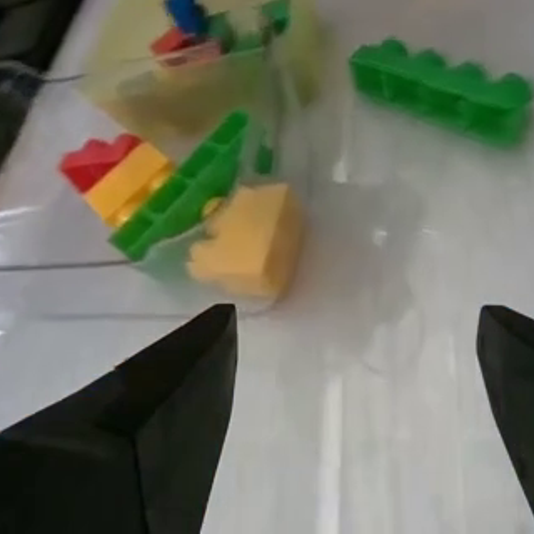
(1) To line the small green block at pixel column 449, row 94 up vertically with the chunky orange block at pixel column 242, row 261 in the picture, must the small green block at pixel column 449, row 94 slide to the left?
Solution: yes
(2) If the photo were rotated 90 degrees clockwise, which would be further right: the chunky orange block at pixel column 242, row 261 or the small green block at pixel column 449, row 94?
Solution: the small green block
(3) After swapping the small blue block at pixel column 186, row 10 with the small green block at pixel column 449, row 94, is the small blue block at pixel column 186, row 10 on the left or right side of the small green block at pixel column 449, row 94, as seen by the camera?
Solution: right
